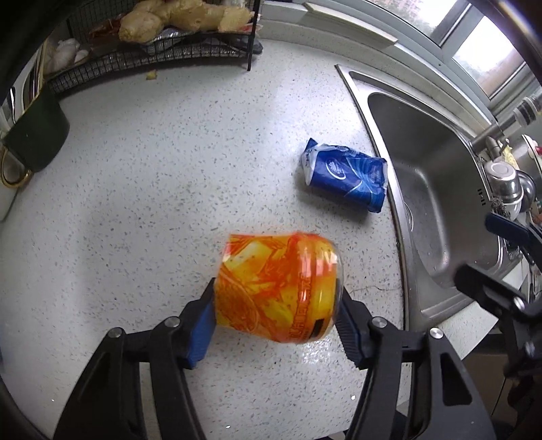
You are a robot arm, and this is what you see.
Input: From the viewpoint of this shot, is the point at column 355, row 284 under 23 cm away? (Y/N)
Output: Y
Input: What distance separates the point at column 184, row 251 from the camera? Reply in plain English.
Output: Approximately 15.2 cm.
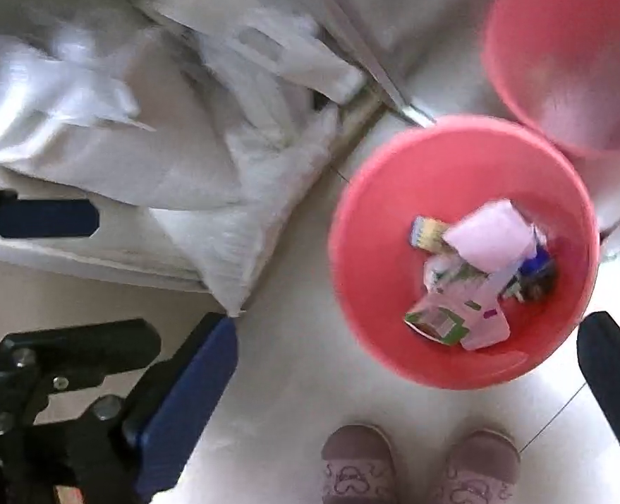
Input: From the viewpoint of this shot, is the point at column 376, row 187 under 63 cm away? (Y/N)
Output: Y
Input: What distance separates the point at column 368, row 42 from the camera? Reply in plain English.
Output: Approximately 35.7 cm.
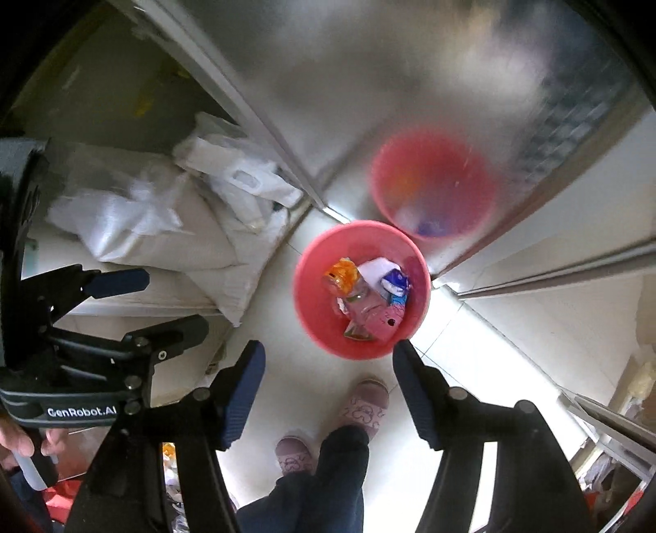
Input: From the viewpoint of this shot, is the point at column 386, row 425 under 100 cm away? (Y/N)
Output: Y
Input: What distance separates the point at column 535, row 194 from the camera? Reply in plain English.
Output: Approximately 10.5 cm.
